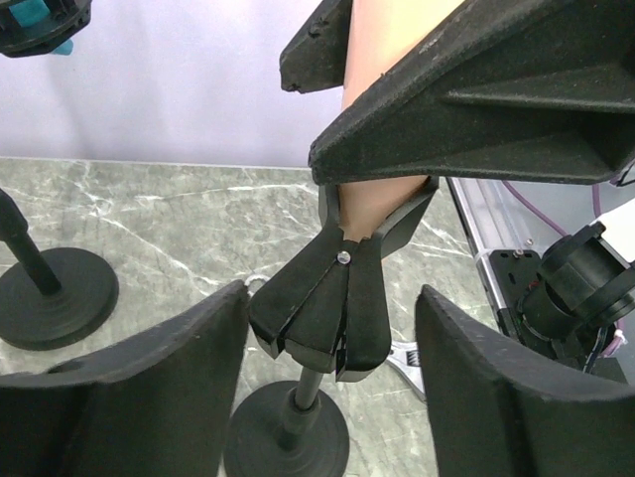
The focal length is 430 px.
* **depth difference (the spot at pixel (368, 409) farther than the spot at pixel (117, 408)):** 35 centimeters
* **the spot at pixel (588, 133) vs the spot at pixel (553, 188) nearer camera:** The spot at pixel (588, 133)
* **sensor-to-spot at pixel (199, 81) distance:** 53 centimeters
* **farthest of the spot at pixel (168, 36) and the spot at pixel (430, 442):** The spot at pixel (168, 36)
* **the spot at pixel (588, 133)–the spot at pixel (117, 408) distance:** 12 centimeters
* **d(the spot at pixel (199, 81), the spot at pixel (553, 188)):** 54 centimeters
